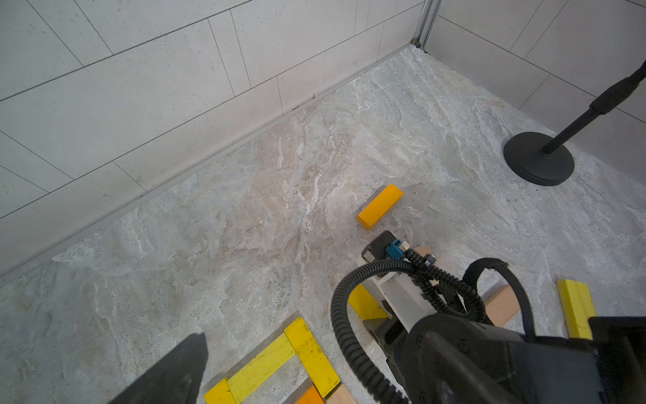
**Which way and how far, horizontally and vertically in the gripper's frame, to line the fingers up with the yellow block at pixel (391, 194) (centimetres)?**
13.7 right; 6.6 down

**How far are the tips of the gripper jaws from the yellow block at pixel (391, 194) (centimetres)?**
34.0

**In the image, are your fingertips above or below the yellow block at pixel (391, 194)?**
below

